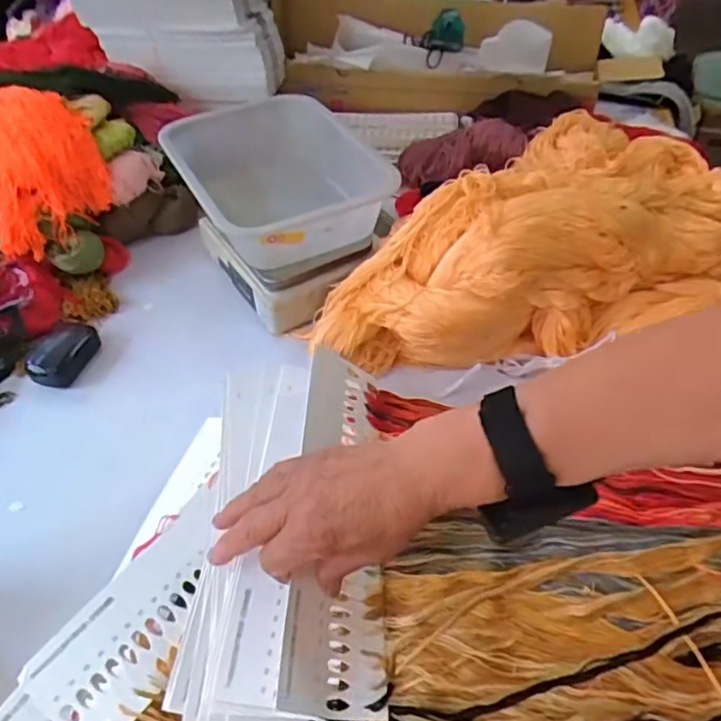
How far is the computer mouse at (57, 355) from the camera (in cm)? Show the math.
Edge pixels: (86, 324), (39, 384)
Real span ≈ 8.2 cm
Apparent span = sqrt((86 - 39)^2 + (384 - 324)^2) = 76 px
Focal length ≈ 630 px
Distance = focal length * real span / apparent span = 630 * 8.2 / 76 = 68.0 cm
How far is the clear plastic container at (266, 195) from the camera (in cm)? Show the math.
Edge pixels: (230, 107), (331, 262)
Real span ≈ 22.0 cm
Apparent span = sqrt((331 - 230)^2 + (262 - 107)^2) = 185 px
Distance = focal length * real span / apparent span = 630 * 22.0 / 185 = 74.9 cm
